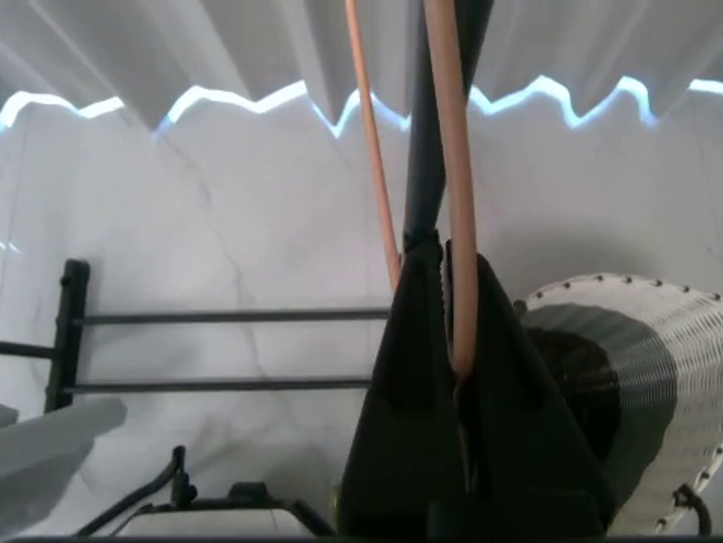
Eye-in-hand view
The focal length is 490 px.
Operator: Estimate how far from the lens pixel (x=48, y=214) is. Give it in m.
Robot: 1.162m
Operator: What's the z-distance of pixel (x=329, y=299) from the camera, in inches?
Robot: 42.5in
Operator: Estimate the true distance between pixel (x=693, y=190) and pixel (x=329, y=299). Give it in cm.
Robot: 89.8cm
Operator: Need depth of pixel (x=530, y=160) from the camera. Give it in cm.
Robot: 113.1cm
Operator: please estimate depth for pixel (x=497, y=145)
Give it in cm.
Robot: 114.1cm
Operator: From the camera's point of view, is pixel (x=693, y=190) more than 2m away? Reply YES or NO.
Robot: NO
